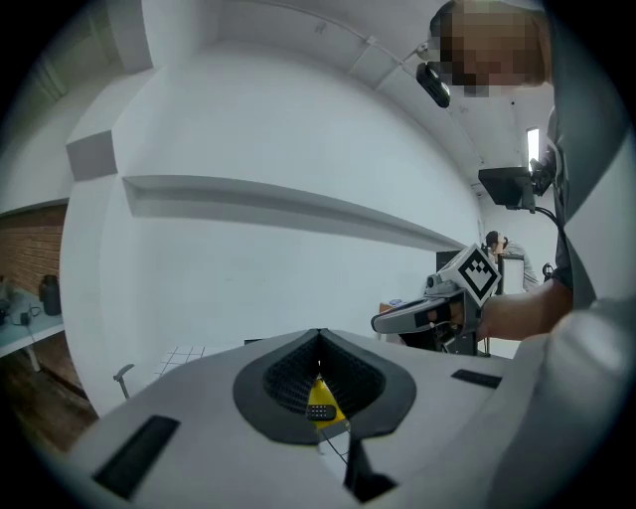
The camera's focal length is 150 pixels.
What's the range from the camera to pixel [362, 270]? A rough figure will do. 100 cm
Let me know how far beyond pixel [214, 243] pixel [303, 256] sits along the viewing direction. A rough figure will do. 19 cm
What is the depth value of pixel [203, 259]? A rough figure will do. 62 cm
